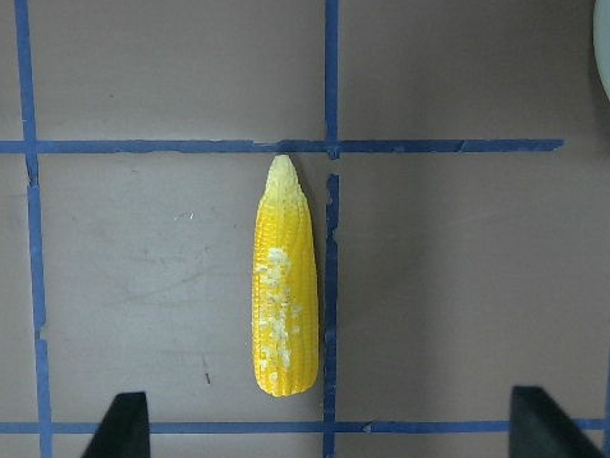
<question>Looking at the image, how far left or right of the fingertips is the corn at <284, 275>? In inches, please.</question>
<answer>0.4 inches to the left</answer>
<question>Is the corn at <284, 275> beyond where the jaws end up after a 5 inches advance along their pointing direction? Yes or no?</question>
<answer>Yes</answer>
